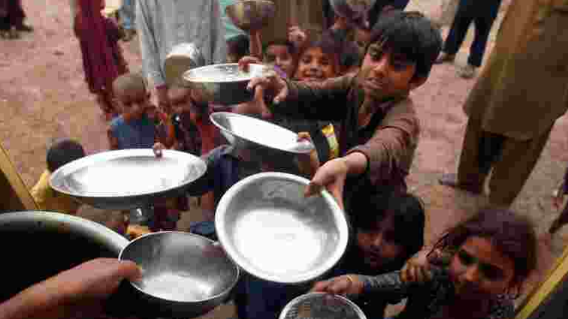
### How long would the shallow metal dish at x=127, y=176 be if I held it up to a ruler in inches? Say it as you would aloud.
Twelve inches.

